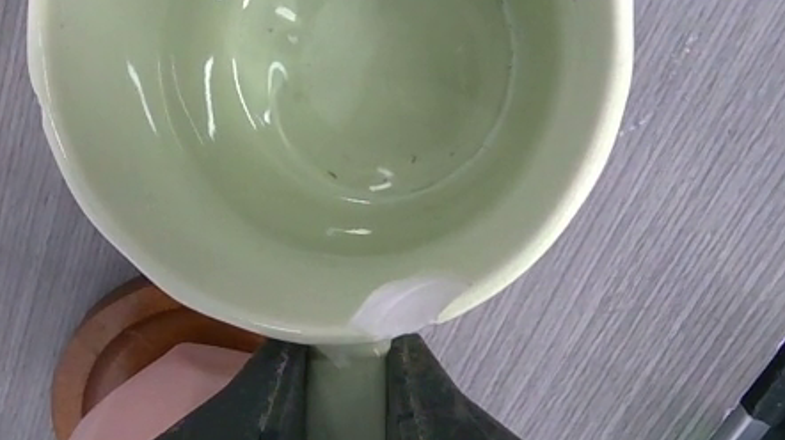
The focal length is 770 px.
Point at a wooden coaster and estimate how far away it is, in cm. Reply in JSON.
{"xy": [137, 323], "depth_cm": 23.4}
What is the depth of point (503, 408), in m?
0.263
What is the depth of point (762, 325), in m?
0.249
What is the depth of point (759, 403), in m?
0.260
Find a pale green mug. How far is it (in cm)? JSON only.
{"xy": [331, 38], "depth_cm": 15.4}
